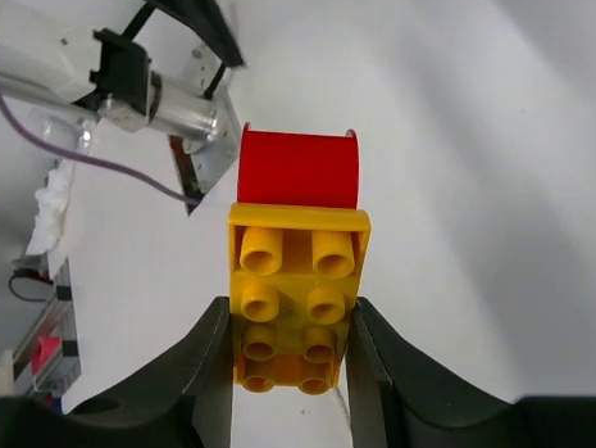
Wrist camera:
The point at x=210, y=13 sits 17.5 cm from the camera.
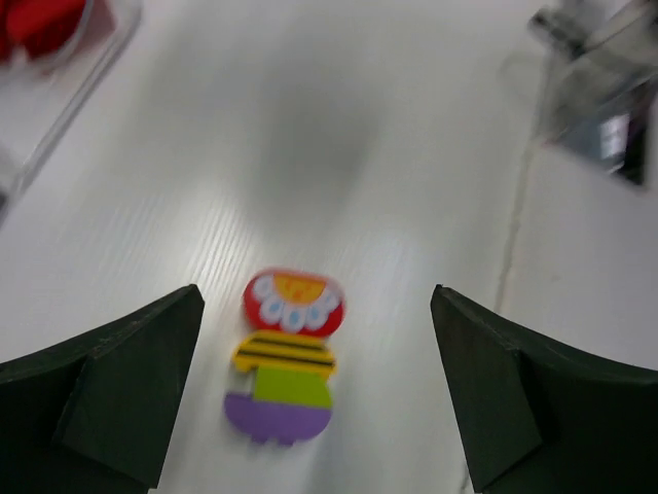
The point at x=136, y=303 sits 24.7 cm from the camera.
